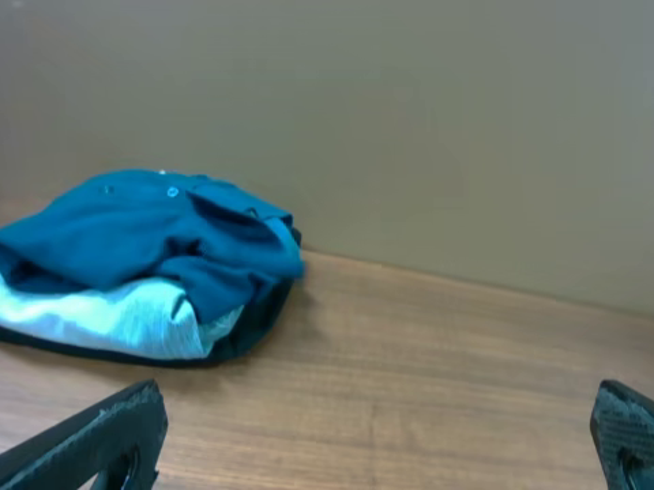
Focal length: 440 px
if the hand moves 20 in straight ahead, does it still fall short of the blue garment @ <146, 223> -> Nope.
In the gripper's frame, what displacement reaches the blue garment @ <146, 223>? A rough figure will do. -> Left: 8 in, down: 3 in, forward: 11 in.
